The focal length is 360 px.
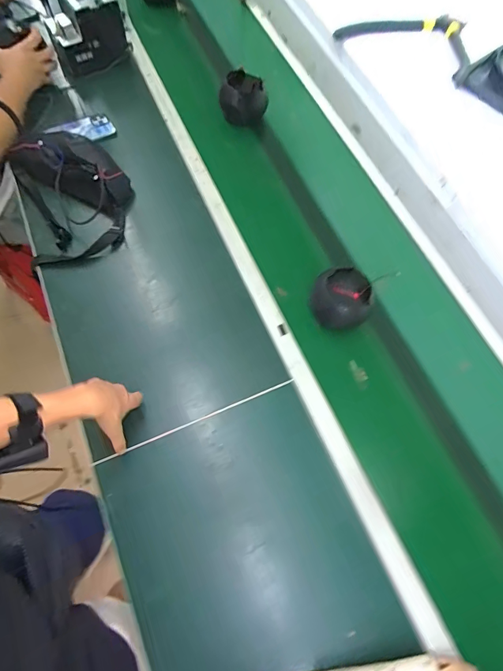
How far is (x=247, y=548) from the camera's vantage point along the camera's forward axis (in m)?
0.598

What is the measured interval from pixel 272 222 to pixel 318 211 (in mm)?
214

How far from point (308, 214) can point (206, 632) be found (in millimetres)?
1506

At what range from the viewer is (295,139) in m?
1.414

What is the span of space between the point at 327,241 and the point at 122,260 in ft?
3.361

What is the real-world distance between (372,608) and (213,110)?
153.9 centimetres

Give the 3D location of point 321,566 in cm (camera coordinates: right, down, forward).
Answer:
(11.6, 38.1, 58.8)

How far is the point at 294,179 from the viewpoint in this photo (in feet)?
5.018

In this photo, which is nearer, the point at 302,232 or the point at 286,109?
the point at 286,109

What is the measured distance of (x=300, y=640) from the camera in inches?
21.86

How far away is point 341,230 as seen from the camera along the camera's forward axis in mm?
1563

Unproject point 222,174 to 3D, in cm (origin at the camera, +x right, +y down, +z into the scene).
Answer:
(-12.2, -68.2, 156.0)

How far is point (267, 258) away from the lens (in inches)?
69.00

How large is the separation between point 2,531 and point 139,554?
0.790ft

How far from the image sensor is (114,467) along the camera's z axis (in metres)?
0.639

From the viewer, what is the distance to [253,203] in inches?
64.63

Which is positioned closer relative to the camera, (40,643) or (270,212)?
(40,643)

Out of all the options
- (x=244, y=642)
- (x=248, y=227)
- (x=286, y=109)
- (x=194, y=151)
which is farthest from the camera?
(x=248, y=227)

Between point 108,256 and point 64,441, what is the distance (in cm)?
76.9

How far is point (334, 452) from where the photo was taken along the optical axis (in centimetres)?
75.3

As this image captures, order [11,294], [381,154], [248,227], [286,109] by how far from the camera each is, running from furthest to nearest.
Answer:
[248,227]
[11,294]
[286,109]
[381,154]

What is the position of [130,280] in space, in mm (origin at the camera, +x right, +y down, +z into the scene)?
(-276, -126, 846)

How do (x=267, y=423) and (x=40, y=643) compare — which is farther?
(x=267, y=423)
